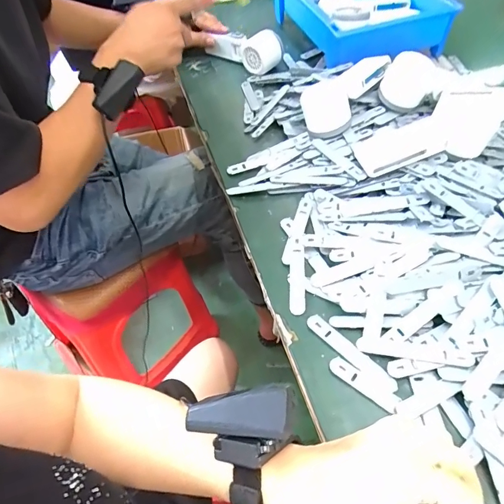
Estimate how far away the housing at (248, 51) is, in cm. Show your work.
Opposite edges: (205, 51), (282, 44)
Physical size: about 13.6 cm
Apparent size = sqrt((282 - 205)^2 + (51 - 44)^2) = 77 px
Focal length: about 390 px
Distance = focal length * physical size / apparent size = 390 * 13.6 / 77 = 68.9 cm
